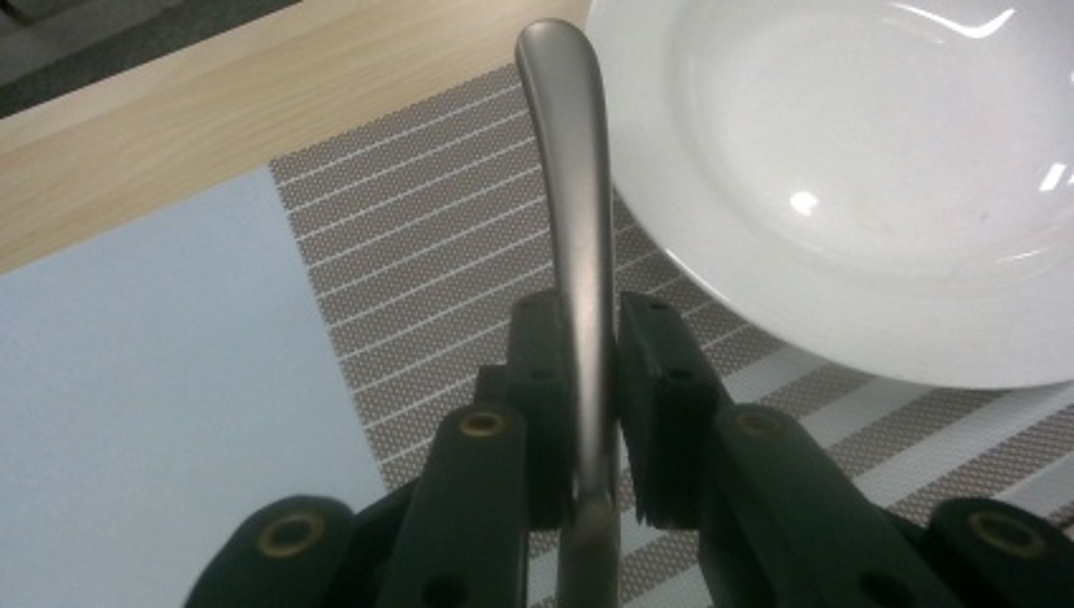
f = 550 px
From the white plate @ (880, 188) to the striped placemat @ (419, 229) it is 167 millimetres.
